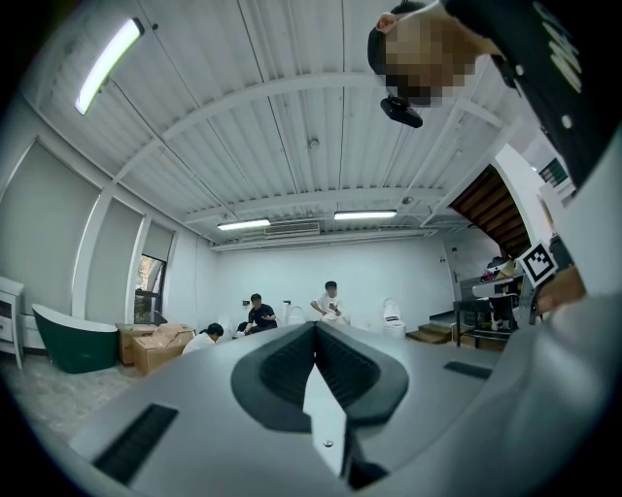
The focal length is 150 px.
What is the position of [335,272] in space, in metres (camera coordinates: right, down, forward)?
(0.615, 0.572, 3.599)

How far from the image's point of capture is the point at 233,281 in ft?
12.416

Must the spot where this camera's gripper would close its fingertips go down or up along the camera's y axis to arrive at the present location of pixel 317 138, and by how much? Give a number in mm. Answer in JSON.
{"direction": "up", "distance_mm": 1393}

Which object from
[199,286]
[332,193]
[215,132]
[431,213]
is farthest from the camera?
[199,286]

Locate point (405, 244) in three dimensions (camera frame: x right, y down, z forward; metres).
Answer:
(2.596, -0.146, 3.622)

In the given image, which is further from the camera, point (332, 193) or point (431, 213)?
point (431, 213)

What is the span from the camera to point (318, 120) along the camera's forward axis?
1.304m

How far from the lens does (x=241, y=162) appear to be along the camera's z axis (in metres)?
1.761

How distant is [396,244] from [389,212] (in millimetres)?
1587

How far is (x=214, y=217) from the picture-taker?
266.5 cm

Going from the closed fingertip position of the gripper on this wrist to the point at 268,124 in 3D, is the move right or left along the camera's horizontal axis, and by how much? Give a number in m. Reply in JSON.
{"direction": "left", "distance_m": 0.477}

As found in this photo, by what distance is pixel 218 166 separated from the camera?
1.758 meters

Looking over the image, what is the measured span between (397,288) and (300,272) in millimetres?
2513

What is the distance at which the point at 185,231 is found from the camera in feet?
9.911

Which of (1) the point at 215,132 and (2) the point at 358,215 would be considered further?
(2) the point at 358,215

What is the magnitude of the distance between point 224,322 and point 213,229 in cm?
244.0

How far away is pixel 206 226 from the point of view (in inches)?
129.73

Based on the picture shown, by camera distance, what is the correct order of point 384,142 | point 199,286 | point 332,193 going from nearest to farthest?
point 384,142
point 332,193
point 199,286

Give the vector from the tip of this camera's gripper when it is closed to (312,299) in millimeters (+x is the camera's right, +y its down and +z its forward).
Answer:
(26, 1170, 3355)

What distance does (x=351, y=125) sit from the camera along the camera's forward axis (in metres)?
1.348

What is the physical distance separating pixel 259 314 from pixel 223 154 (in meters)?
2.763

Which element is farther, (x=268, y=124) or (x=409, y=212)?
(x=409, y=212)

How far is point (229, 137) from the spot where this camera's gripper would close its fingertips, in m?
2.129

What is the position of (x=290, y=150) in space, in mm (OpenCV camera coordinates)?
(-269, -1269, 1668)

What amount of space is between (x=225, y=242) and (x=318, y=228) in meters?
2.941

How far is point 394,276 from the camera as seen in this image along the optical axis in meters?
3.424

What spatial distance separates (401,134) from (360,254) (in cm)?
278.7
